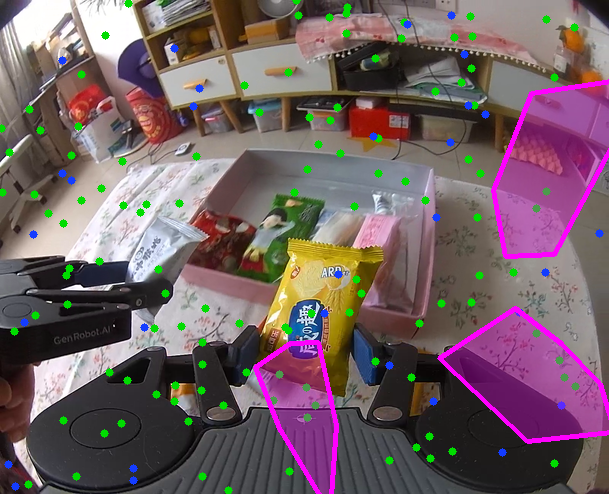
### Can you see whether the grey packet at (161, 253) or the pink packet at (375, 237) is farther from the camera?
pink packet

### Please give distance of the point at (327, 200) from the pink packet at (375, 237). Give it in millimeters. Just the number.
129

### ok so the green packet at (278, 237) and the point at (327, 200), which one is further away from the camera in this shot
point at (327, 200)

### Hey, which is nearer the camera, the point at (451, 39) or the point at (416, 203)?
point at (416, 203)

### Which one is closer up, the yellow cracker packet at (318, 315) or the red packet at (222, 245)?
yellow cracker packet

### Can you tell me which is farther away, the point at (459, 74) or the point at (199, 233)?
point at (459, 74)

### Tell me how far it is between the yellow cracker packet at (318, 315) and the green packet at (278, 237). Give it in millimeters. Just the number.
138

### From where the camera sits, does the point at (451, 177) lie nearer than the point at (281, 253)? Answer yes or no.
no

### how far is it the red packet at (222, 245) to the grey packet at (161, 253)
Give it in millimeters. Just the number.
87

